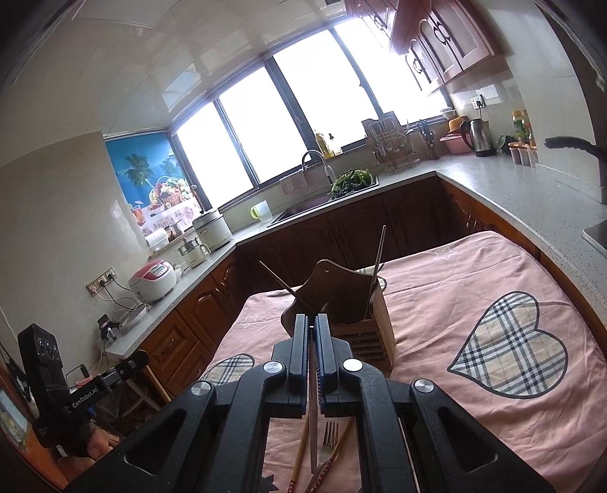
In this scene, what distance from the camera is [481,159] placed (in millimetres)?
930

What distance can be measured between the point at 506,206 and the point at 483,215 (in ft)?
0.634

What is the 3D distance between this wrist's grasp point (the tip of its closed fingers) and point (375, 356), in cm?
24.2

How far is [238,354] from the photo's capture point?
524 millimetres

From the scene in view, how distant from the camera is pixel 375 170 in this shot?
163.5 centimetres

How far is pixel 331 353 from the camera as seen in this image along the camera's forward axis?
8.9 centimetres

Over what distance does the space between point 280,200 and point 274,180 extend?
25.8 cm

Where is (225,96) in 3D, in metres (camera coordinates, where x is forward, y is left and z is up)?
(1.814, 0.833, 1.637)

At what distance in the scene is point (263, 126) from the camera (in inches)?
75.24

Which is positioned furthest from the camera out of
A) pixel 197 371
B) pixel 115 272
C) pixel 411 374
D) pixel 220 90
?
pixel 220 90

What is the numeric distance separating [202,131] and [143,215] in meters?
1.102

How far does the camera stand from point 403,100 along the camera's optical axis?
1.497 m

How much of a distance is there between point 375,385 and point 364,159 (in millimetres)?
1813

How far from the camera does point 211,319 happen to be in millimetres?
1286

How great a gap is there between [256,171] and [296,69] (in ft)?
3.584

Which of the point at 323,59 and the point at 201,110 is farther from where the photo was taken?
the point at 201,110

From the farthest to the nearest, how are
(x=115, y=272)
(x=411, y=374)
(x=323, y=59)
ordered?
1. (x=323, y=59)
2. (x=115, y=272)
3. (x=411, y=374)

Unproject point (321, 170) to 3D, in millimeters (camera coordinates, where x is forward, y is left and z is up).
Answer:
(1763, -105, 716)

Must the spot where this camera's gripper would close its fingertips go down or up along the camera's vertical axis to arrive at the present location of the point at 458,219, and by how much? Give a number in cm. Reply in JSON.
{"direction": "up", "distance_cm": 23.8}

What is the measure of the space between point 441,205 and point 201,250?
64.49 inches

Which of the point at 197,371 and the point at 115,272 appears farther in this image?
the point at 115,272

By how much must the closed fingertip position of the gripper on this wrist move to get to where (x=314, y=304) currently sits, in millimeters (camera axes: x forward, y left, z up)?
(249, -9, -36)

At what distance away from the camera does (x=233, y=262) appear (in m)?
1.600

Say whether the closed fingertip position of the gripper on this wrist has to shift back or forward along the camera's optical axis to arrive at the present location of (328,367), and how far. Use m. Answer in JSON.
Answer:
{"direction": "back", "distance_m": 0.049}

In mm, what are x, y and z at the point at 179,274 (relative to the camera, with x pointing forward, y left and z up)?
(1448, 900, -101)

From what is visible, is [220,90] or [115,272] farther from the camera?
[220,90]

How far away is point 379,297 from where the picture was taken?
319mm
